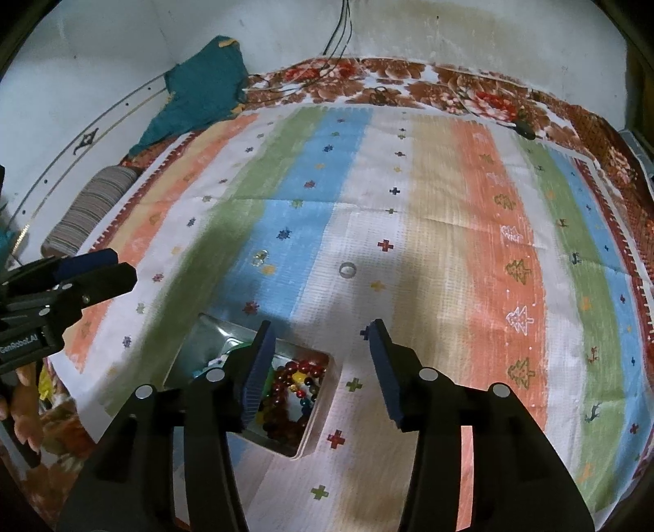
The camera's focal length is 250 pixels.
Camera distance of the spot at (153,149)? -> ~65.6 centimetres
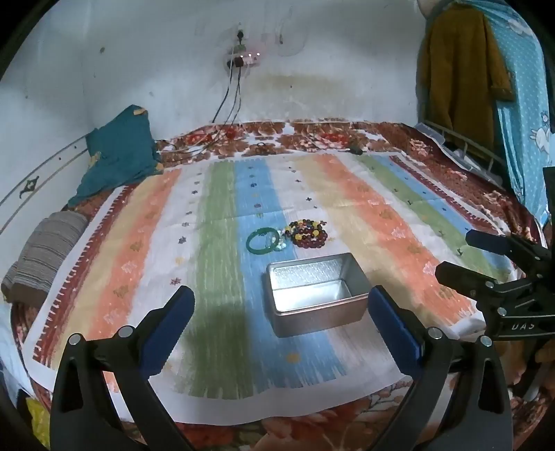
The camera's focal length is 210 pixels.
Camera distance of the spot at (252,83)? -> ~90.8 centimetres
